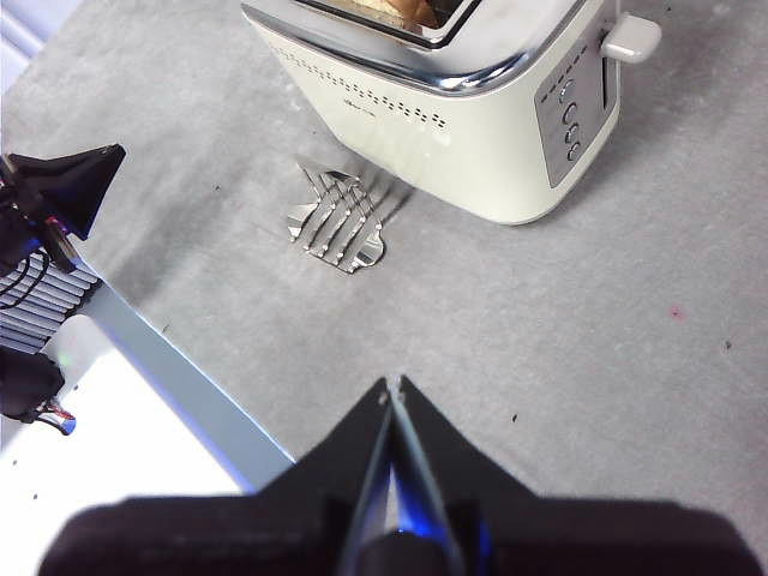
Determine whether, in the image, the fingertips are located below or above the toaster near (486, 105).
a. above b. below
b.

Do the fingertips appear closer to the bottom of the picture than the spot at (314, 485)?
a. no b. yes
a.

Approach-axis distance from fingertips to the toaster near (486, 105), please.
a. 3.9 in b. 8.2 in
b.

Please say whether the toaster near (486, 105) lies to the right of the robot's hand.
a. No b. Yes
b.

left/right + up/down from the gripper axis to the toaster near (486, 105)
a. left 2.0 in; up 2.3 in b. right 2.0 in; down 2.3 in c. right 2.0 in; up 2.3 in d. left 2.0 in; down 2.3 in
c.

